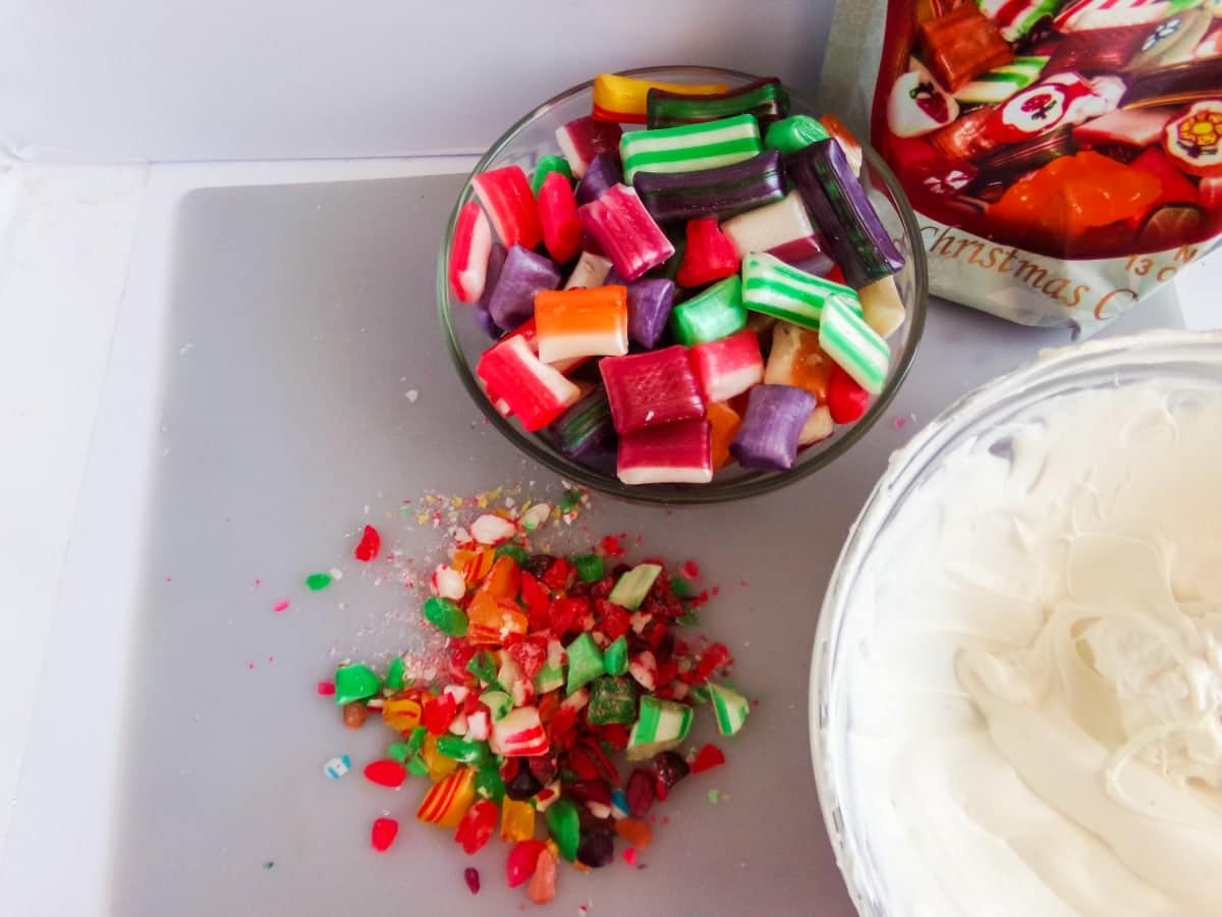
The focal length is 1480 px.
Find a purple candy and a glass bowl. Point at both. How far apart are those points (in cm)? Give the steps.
Purple candy: pixel (772, 427), depth ≈ 31.3 cm
Glass bowl: pixel (731, 477), depth ≈ 33.2 cm
Gap in the image plane ≈ 1.3 cm
Depth gap = 33.2 - 31.3 = 1.9 cm
Straight-line distance = sqrt(gap in the image plane^2 + depth gap^2) = sqrt(1.3^2 + 1.9^2) = 2.3 cm
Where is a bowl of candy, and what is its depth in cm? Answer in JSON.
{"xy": [679, 286], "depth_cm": 33.3}
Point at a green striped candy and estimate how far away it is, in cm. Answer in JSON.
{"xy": [690, 147], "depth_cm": 32.8}
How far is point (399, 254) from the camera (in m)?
0.387
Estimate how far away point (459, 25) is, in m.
0.356
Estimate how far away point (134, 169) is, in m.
0.401
